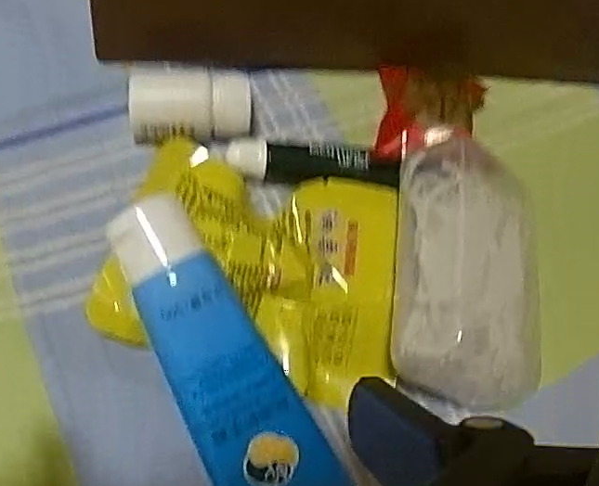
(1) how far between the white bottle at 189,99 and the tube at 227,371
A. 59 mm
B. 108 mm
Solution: B
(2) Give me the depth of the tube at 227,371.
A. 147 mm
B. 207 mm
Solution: B
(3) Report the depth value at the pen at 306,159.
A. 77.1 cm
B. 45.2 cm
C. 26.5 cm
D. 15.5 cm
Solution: C
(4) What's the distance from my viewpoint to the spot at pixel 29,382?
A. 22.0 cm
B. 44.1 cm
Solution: A
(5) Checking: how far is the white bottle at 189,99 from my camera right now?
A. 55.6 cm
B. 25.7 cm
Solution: B
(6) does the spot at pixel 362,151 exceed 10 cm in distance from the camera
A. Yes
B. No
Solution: A
